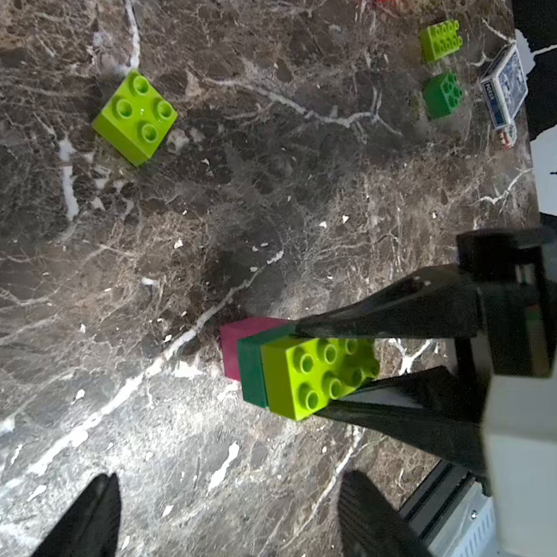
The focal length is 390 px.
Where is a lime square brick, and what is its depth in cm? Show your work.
Position in the image: (135, 119)
Opposite edges: (115, 147), (157, 91)
Apparent span = √((157 − 115)² + (147 − 91)²) = 70 px
True span ≈ 3.6 cm
Distance from the camera = focal length × true span / apparent span = 390 × 3.6 / 70 = 20.1 cm
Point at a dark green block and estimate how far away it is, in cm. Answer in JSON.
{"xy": [250, 361], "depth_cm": 19.6}
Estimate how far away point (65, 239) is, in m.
0.196
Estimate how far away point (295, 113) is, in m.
0.295
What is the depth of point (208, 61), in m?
0.251
